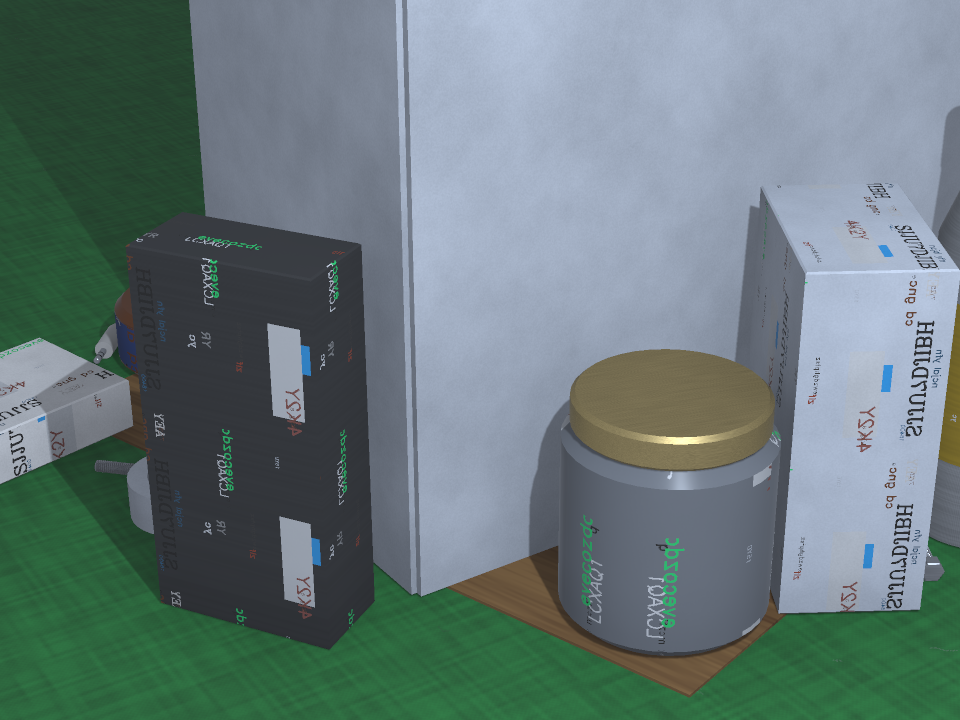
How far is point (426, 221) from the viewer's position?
0.70 m

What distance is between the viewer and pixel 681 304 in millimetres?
794

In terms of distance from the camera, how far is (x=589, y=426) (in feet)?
2.30

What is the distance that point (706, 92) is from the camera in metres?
0.76

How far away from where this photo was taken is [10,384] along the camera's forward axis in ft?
2.93

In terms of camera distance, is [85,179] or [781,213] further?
[85,179]

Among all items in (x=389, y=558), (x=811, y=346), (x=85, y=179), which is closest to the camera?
(x=811, y=346)

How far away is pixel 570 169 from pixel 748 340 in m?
0.15

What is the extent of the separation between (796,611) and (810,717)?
0.225 ft

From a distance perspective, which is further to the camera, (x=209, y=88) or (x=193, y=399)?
(x=209, y=88)

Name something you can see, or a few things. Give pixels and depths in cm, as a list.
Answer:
- plug (106,344): 98.0 cm

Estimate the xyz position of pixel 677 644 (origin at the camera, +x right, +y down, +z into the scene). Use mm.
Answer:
(79, 114, 719)

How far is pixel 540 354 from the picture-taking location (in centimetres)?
75.7

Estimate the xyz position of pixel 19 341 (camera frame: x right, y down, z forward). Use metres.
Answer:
(-0.258, -0.010, 1.005)

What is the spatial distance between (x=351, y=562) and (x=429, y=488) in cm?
4.5

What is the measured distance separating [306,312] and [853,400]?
0.720 ft

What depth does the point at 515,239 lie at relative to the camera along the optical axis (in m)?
0.73

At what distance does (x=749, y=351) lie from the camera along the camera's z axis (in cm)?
83.1
